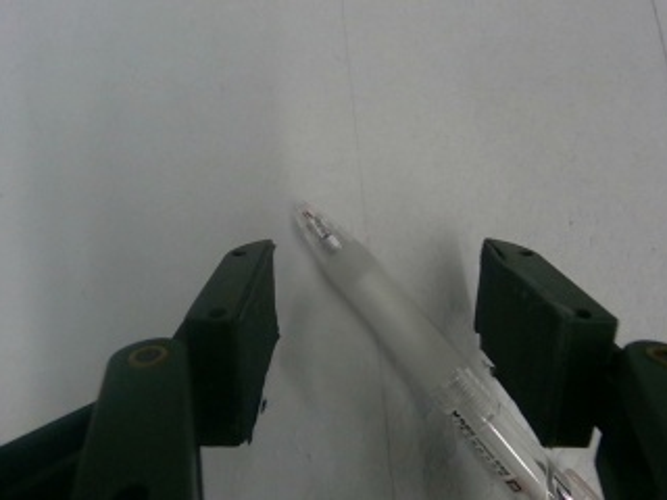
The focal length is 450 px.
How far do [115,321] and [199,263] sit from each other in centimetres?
2.6

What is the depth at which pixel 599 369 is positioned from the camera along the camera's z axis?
66 mm

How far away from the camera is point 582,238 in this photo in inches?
4.71

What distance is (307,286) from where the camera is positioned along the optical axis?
0.388ft

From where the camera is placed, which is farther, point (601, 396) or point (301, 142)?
point (301, 142)

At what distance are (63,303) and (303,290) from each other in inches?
2.46

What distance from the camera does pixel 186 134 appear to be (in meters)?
0.124

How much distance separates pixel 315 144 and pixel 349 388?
65mm

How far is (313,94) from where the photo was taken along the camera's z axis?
126 millimetres

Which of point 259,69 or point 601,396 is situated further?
point 259,69

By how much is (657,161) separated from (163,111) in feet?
0.449

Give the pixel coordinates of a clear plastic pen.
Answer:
[386, 313]

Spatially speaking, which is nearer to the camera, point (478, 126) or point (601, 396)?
point (601, 396)

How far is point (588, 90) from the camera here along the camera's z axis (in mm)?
126

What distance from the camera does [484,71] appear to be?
5.00 inches

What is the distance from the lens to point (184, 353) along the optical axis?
6.4cm

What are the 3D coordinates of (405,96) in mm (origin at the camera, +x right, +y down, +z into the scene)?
(20, -43, 126)

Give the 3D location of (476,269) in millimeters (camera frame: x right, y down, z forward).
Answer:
(37, 5, 119)
